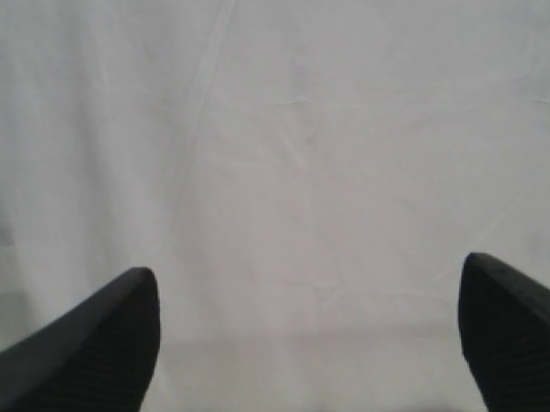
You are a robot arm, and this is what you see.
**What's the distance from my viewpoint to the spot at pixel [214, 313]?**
Approx. 766mm

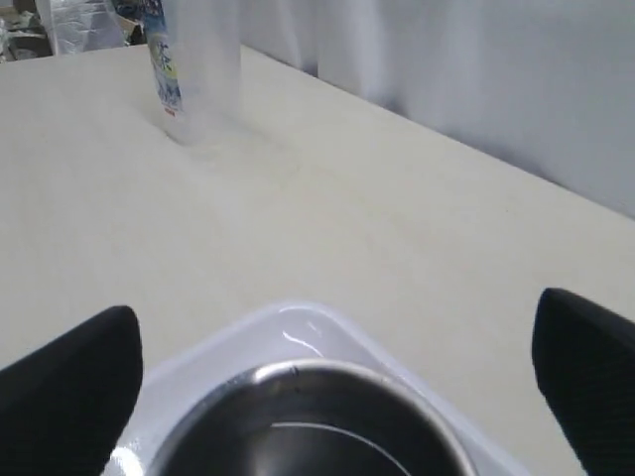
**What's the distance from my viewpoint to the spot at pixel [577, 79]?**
Approx. 377mm

